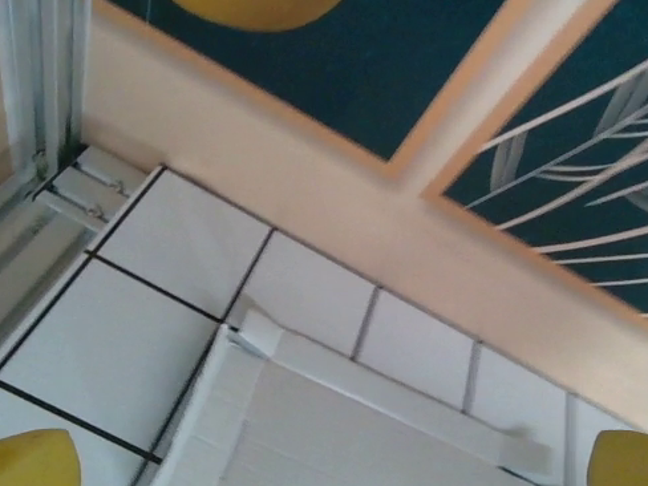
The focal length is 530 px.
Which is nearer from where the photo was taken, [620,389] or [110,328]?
[110,328]

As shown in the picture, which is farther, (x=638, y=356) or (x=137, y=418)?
(x=638, y=356)

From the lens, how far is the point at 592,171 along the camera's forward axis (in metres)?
0.311

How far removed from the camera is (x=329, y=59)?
316 millimetres

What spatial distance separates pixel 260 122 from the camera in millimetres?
364

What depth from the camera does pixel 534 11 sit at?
263mm

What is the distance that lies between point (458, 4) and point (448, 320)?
258mm

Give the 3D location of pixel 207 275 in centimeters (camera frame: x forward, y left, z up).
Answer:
(38.3, 8.5, -2.4)

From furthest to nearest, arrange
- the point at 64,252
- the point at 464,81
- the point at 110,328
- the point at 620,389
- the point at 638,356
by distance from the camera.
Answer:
1. the point at 620,389
2. the point at 638,356
3. the point at 64,252
4. the point at 110,328
5. the point at 464,81

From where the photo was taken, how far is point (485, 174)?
1.104 feet

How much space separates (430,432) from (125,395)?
217 mm

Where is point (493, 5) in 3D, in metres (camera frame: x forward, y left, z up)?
(0.267, -0.085, 0.119)

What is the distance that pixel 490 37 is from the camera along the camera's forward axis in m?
0.278

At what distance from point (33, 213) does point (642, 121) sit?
0.391m

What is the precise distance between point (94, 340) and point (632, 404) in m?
0.433

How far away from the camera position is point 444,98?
310 millimetres

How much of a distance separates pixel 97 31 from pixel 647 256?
0.392 meters

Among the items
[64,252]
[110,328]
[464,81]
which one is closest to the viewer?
[464,81]

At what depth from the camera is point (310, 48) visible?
31.5cm

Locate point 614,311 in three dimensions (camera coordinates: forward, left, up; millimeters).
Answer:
(379, -212, -50)

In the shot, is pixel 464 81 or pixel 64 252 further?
pixel 64 252

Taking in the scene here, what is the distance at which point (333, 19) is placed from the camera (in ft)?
0.978

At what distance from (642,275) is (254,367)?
0.270m
